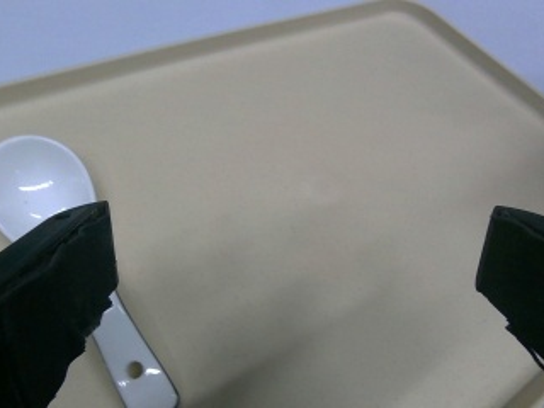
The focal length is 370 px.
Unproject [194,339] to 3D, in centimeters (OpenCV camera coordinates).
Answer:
(-3.3, 5.7, 15.4)

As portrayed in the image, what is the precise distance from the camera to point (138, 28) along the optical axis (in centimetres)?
26.4

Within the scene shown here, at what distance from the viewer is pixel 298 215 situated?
0.195 m

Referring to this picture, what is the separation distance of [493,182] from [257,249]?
15.5cm

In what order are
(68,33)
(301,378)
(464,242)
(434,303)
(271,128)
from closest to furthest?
(301,378) < (434,303) < (464,242) < (271,128) < (68,33)

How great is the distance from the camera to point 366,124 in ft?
0.789

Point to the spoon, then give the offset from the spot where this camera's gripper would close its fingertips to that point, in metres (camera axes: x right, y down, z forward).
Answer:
(36,182), offset (-0.114, -0.017, 0.051)

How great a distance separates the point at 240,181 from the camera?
0.201 metres

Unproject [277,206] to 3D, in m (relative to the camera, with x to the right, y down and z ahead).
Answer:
(0.003, 0.001, 0.196)

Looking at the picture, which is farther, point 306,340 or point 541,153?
point 541,153

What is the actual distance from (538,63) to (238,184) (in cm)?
28.5

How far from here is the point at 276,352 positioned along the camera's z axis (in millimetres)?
156

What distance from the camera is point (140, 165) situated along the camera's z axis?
0.196 m

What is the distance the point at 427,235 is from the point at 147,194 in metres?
0.150

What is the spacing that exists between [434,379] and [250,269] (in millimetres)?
93

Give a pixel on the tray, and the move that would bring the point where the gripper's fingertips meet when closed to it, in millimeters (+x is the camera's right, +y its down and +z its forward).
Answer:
[310,170], offset (15, -27, 99)

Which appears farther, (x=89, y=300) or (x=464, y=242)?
(x=464, y=242)

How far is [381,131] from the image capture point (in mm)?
239

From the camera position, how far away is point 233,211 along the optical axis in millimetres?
190
